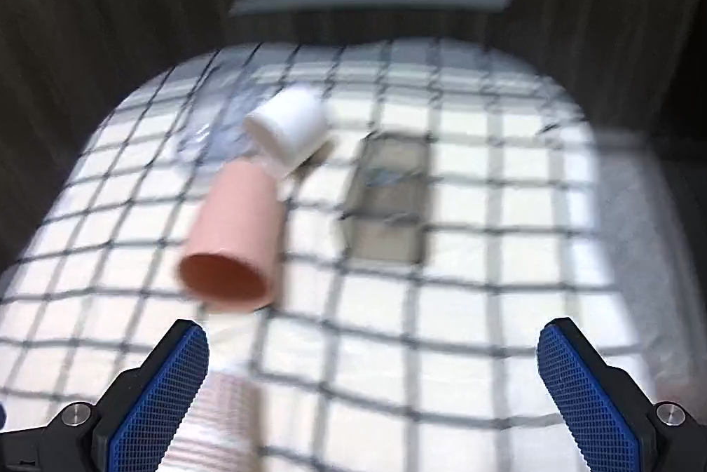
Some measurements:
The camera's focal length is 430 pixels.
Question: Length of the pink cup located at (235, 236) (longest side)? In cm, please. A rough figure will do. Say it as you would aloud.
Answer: Eleven centimetres.

